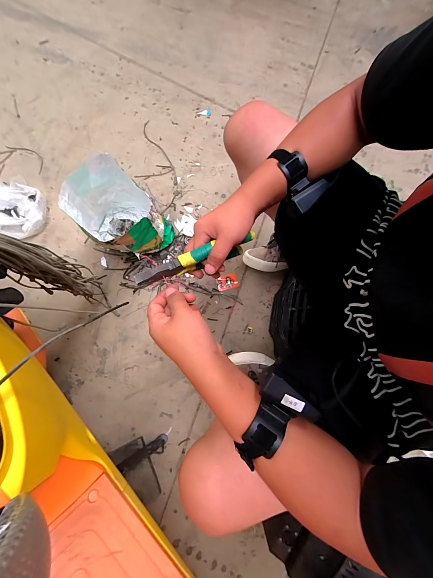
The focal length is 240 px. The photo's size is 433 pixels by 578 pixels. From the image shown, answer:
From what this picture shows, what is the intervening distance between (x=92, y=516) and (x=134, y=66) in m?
1.512

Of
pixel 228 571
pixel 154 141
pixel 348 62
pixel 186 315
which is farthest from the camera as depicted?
pixel 348 62

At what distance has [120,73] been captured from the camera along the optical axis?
1050 millimetres

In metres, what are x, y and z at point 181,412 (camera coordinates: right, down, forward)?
(-0.106, 0.371, 0.734)

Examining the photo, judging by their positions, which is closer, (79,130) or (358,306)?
(358,306)

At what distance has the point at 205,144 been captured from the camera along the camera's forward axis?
964 millimetres

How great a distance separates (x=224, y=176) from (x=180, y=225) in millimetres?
261

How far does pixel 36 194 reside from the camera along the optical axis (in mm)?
896

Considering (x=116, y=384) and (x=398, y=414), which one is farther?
(x=116, y=384)

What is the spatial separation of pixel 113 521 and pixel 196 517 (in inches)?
11.90

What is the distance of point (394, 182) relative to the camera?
92.9 centimetres

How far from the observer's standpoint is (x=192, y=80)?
1035 mm

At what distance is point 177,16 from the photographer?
1.138 metres

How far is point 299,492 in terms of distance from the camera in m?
0.250

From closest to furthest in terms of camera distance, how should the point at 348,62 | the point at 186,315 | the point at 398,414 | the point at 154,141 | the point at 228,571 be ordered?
the point at 186,315 < the point at 398,414 < the point at 228,571 < the point at 154,141 < the point at 348,62

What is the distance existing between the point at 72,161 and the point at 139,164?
27.1 cm

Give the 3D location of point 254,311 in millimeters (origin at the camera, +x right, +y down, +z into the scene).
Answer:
(127, 73, 812)

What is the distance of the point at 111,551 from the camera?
44.5 centimetres

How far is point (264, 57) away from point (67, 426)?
147.4 cm

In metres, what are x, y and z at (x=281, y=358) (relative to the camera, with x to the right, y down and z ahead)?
(0.132, 0.139, 0.492)

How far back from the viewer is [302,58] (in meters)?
1.071

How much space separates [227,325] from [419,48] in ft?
2.230

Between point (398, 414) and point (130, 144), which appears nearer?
point (398, 414)
